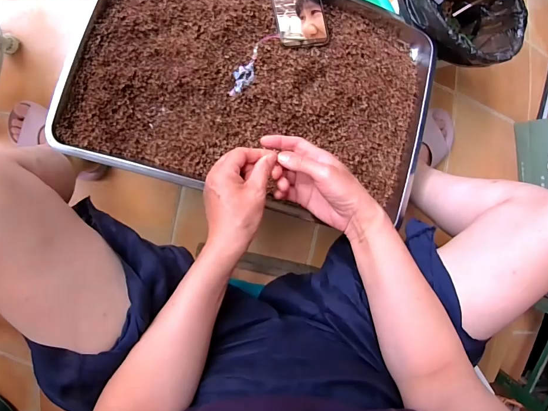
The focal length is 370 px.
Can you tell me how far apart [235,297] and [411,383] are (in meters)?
0.242

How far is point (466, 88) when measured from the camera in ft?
2.724

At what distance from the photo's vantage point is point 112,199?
0.690 metres

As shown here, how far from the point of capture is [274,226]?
73.0cm

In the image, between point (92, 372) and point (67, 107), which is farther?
point (67, 107)

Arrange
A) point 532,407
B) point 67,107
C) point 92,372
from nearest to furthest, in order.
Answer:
1. point 92,372
2. point 67,107
3. point 532,407

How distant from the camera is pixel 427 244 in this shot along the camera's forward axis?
18.18 inches

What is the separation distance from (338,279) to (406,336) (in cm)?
13.9

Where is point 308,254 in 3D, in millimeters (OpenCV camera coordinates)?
(75, 104, 774)

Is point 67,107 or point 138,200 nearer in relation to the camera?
point 67,107

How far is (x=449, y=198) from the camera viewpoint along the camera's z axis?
532mm

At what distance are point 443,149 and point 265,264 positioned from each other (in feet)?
1.588

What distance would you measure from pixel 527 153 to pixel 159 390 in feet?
3.317

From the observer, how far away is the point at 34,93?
2.192 ft

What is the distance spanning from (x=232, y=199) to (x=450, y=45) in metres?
0.484

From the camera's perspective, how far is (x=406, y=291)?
391 mm

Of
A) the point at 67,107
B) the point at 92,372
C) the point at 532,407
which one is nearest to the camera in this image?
the point at 92,372

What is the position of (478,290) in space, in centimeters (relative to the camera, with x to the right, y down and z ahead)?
(25.0, 10.1, 38.4)

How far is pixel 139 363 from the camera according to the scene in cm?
32.3

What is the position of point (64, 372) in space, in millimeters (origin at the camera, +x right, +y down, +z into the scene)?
(-209, 169, 294)

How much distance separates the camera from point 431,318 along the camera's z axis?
14.47 inches

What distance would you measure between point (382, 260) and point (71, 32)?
2.634ft
